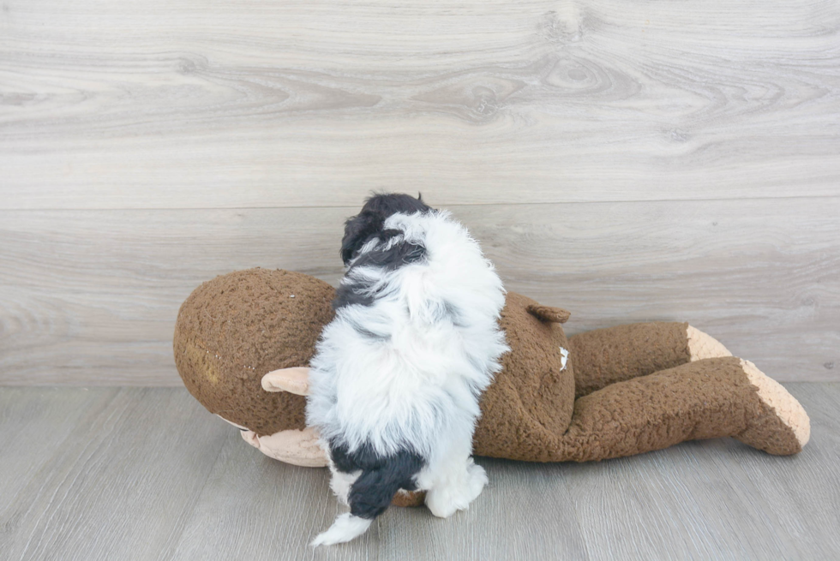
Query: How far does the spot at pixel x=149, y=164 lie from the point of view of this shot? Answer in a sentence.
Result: It's 81.0 cm away.
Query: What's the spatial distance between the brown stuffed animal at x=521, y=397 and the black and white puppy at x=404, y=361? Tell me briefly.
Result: Approximately 15.5 cm.
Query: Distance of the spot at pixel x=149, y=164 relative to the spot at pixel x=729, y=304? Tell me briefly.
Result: Straight line: 65.1 cm.
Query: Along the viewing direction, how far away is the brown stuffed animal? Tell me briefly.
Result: Estimated at 69.6 cm.
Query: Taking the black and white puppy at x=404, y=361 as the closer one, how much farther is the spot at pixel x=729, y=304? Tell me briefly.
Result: Roughly 26.1 cm farther from the camera.
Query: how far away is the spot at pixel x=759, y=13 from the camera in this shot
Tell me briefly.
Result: Roughly 76.2 cm.
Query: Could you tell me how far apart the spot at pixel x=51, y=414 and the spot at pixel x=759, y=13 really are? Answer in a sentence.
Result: I'd say 86.6 cm.
